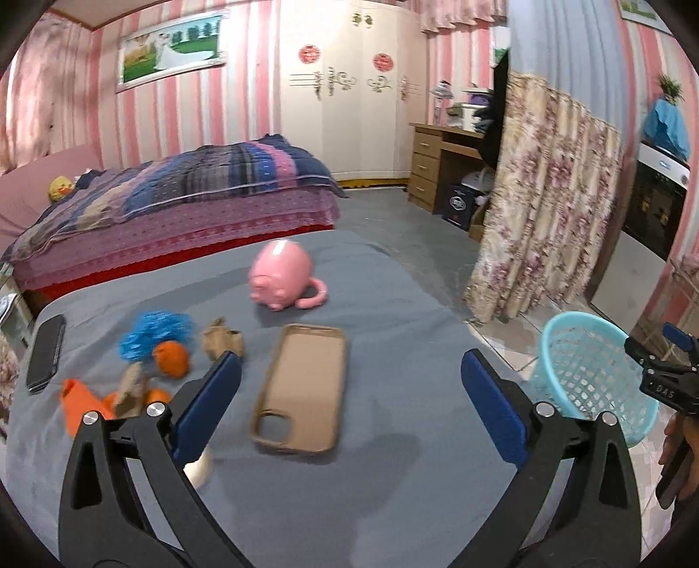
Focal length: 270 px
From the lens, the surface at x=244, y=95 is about 89.7 inches away.
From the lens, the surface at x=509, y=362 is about 33.9 inches away.
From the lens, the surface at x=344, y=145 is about 95.8 inches away.
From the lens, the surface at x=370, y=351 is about 11.5 inches away.
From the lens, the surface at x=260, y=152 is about 54.5 inches away.
